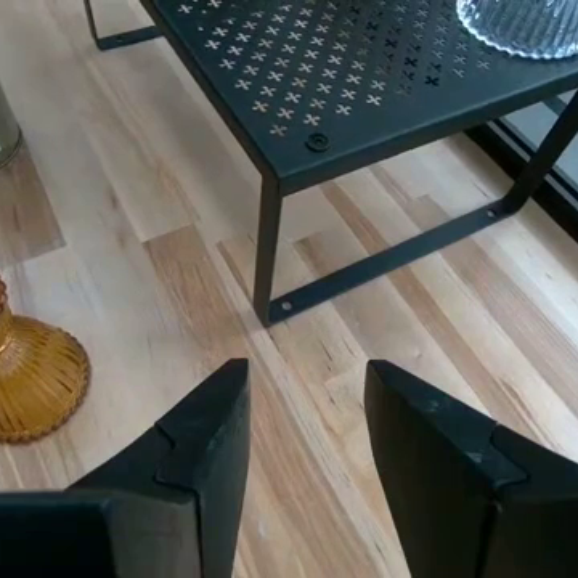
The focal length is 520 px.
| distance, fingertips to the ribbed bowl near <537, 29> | 23 centimetres |
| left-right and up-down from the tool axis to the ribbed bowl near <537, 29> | 12 centimetres right, 9 centimetres up |
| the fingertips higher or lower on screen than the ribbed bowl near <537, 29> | lower |
